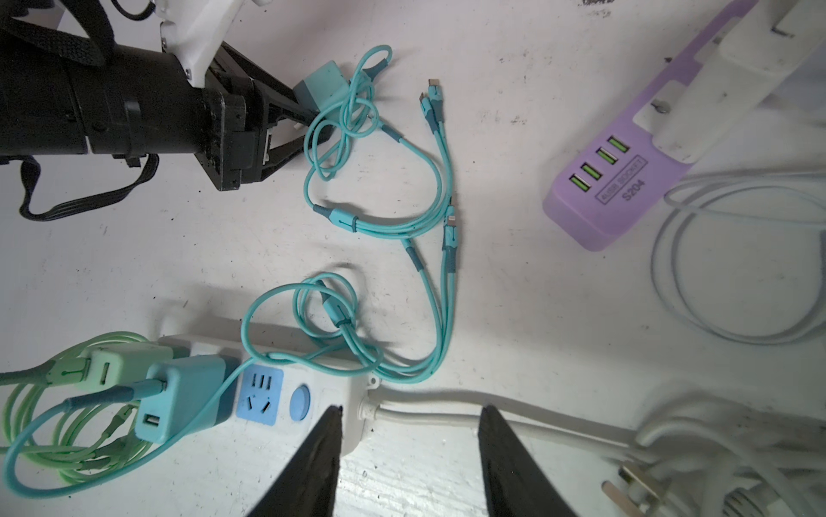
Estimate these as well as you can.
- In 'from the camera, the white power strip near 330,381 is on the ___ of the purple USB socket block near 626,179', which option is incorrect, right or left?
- Right.
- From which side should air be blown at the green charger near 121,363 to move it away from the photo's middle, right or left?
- Right.
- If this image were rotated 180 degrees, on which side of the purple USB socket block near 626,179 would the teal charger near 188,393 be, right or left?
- Right.
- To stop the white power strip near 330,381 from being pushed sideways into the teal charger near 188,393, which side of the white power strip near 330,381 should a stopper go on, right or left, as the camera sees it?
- Left.
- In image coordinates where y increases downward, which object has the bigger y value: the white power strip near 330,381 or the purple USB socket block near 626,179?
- The white power strip.
